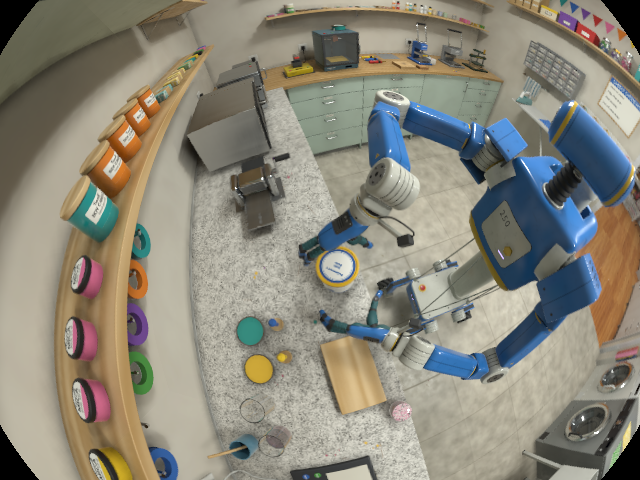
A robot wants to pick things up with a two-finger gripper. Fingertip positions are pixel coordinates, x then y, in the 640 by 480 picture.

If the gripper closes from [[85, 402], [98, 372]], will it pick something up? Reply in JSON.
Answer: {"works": true}

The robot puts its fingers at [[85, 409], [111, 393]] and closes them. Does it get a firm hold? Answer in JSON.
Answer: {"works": true}

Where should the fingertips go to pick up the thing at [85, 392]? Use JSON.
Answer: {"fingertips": [[91, 370], [104, 430]]}

